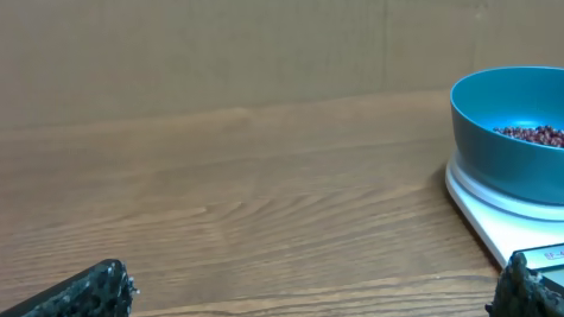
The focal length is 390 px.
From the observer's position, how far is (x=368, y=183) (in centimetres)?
40.8

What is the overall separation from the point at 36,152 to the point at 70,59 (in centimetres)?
14.0

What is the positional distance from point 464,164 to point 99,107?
537mm

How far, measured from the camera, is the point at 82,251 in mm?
373

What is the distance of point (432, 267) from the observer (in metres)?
0.301

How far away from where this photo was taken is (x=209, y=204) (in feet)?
1.342

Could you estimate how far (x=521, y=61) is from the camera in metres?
0.592

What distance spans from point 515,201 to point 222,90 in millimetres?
444

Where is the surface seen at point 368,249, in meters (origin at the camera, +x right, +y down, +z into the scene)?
(0.074, 0.078, 0.327)

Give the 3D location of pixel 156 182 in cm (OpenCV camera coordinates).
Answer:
(-14.3, 2.7, 45.8)

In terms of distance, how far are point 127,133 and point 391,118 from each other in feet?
1.248

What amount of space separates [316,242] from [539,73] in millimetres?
282

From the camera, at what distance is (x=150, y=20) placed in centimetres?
55.6

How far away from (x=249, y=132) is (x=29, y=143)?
32.4 centimetres

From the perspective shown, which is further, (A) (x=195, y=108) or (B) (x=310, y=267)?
(A) (x=195, y=108)

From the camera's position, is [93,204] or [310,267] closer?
[310,267]

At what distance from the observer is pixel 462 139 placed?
31.5 centimetres

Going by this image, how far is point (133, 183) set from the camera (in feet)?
1.511

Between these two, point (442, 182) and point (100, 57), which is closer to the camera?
point (442, 182)

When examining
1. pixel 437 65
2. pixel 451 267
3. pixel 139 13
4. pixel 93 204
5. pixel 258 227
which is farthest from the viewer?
pixel 437 65

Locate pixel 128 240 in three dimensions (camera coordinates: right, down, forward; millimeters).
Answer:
(-142, 76, 378)

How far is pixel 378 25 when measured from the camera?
1.845 ft

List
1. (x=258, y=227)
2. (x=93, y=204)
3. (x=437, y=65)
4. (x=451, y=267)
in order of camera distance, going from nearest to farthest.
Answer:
(x=451, y=267) → (x=258, y=227) → (x=93, y=204) → (x=437, y=65)
